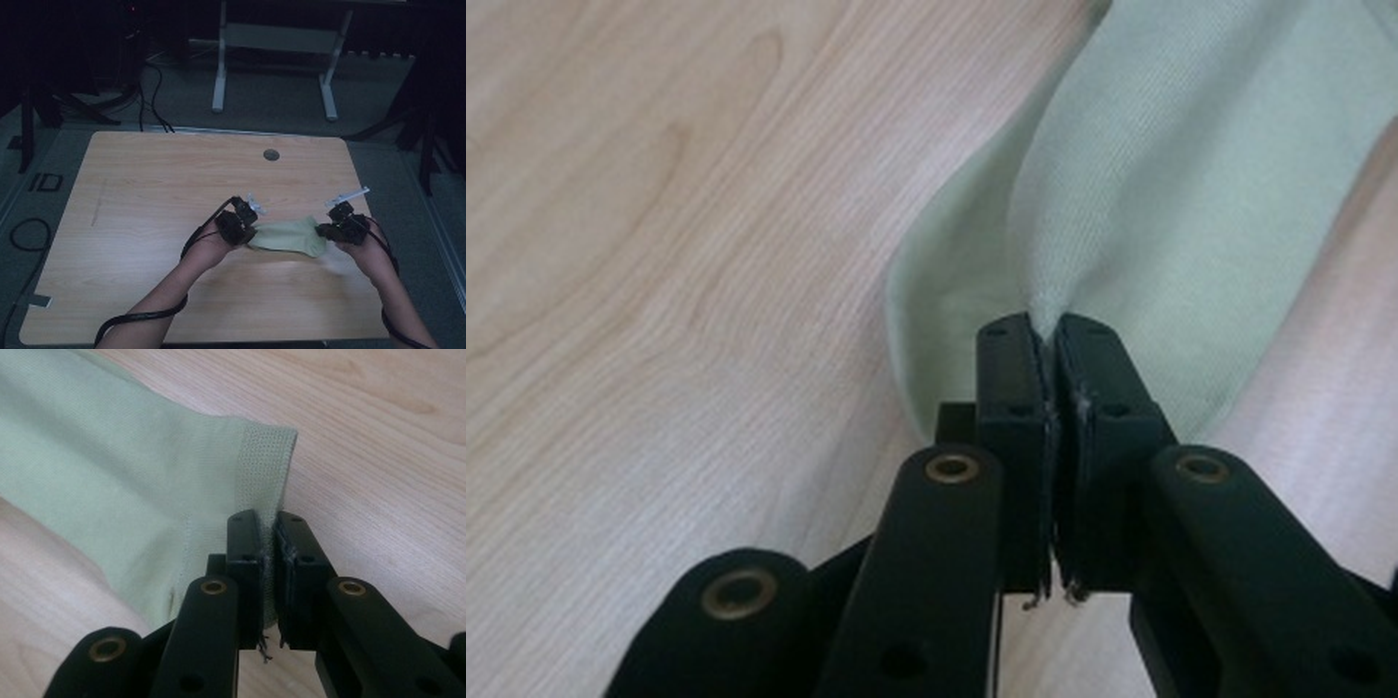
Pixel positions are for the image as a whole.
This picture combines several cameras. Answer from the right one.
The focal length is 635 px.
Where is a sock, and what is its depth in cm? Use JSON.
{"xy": [1207, 176], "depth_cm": 16.3}
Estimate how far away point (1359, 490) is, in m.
0.154
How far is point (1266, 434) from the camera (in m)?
0.158
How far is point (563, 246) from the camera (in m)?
0.179
